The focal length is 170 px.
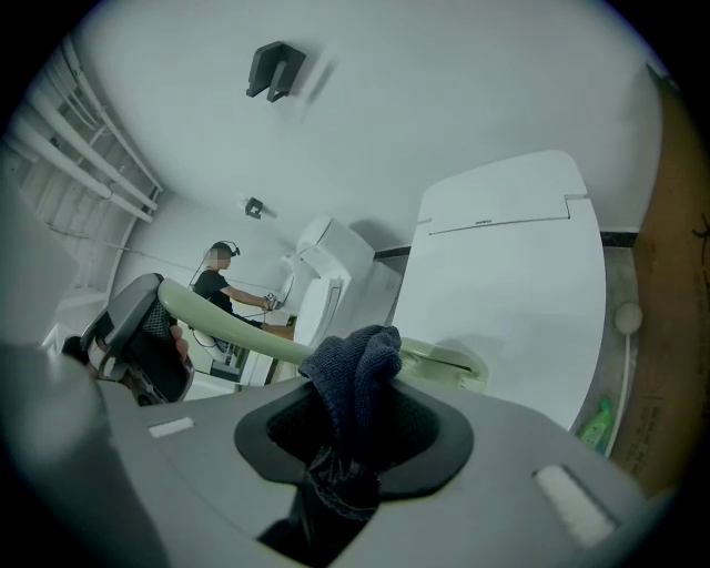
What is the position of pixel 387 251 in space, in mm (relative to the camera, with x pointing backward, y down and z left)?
(-1216, -272, -248)

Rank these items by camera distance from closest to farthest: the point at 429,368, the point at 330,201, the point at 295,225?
the point at 429,368 → the point at 330,201 → the point at 295,225

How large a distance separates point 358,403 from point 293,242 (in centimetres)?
203.4

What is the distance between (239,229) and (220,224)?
0.280 metres

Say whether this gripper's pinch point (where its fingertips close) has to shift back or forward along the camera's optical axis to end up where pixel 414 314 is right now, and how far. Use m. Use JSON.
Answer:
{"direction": "forward", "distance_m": 0.242}

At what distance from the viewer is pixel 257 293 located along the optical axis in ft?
7.277

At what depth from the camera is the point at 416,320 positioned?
1.110 feet

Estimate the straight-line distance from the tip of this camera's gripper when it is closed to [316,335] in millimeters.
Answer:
723

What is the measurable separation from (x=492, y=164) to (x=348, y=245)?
2.140 ft

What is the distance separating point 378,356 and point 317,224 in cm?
81.6

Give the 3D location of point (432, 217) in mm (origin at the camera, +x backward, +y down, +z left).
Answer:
(-396, -183, -203)

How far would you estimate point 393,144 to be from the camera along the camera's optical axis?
0.441 m

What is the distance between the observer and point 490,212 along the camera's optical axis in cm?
26.6

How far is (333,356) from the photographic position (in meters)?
0.089

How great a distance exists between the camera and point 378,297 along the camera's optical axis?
1.017m

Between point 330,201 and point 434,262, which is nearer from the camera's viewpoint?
point 434,262

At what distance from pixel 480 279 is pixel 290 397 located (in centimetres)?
32.1

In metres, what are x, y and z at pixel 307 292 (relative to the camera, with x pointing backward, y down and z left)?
(-1.051, 0.030, 0.299)

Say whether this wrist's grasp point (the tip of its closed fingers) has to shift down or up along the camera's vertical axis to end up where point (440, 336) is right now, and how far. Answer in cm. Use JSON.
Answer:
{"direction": "down", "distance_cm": 3.7}

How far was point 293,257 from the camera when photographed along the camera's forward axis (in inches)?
66.61

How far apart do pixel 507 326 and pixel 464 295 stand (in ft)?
0.304

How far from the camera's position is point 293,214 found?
1.206m

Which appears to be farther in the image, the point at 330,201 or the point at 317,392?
the point at 330,201

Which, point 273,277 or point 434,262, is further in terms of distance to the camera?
point 273,277

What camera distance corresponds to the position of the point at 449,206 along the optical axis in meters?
0.358

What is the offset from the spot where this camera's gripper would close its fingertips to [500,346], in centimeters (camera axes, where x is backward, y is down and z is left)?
(-8.7, 3.4, -22.3)

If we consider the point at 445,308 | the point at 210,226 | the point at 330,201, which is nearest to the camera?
the point at 445,308
